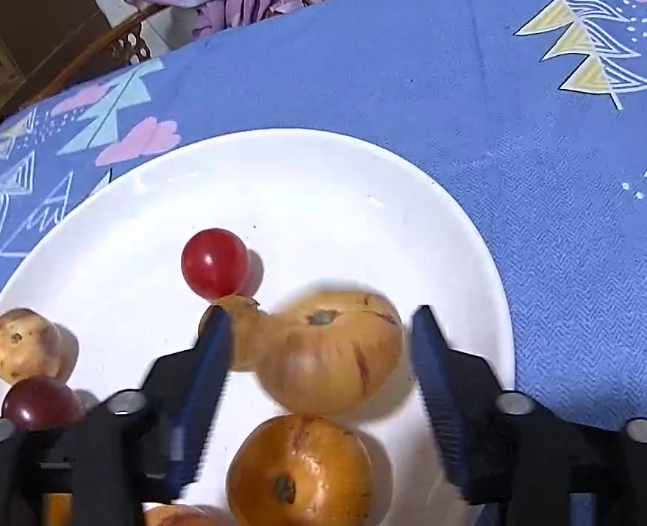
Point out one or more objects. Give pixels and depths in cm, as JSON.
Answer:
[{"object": "blurred yellow-brown fruit", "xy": [332, 351], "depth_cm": 13.3}]

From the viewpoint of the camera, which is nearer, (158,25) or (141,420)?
(141,420)

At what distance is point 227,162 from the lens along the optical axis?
0.235m

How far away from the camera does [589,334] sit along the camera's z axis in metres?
0.152

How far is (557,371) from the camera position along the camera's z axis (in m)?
0.149

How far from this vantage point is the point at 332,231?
206 mm

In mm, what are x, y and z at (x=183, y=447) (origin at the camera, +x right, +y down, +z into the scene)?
(-25, 34, 74)

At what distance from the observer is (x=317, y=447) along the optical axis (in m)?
0.116

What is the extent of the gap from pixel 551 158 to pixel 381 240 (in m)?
0.102

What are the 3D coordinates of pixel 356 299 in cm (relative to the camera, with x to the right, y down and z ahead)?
(1.1, 1.2, 15.0)

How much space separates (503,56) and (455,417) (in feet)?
0.865

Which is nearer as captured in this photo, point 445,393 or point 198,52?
point 445,393

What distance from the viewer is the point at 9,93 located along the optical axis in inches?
33.89

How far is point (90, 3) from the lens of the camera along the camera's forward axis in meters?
1.073

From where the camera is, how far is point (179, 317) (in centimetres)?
20.8

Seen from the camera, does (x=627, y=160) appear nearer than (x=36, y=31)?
Yes

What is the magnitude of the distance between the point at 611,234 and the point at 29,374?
27.5 centimetres

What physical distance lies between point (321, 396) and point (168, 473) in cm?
6.6
